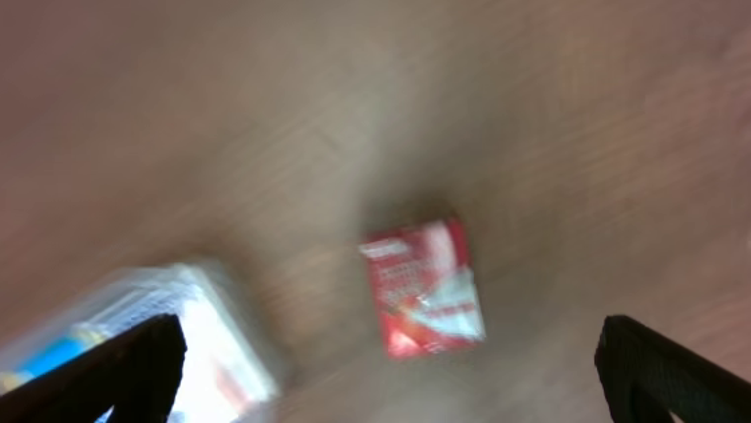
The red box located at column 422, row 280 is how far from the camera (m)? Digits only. 0.314
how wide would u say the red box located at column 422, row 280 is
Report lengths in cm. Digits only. 7.1
